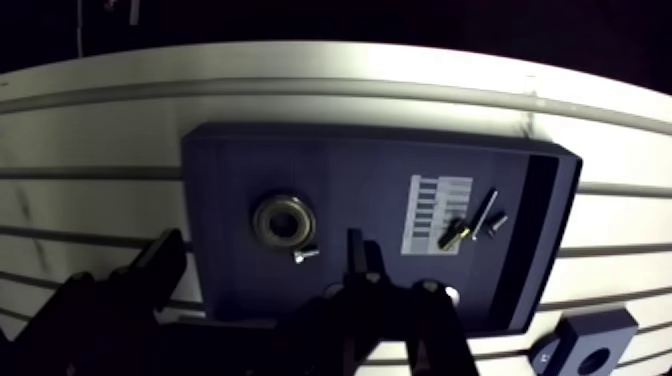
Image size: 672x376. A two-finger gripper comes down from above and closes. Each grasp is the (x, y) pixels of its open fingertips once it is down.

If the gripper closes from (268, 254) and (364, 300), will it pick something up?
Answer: No

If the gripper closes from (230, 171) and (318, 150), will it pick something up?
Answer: No

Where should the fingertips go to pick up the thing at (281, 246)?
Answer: [[239, 228], [336, 222]]

